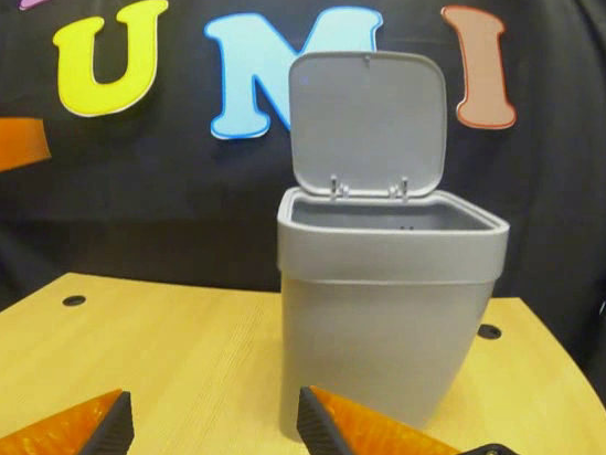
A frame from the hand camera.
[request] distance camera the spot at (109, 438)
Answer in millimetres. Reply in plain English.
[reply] Close to 88 mm.
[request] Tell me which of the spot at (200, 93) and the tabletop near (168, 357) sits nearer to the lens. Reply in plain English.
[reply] The nearer one is the tabletop near (168, 357).
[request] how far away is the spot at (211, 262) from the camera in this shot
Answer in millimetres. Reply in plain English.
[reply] It's 730 mm away.
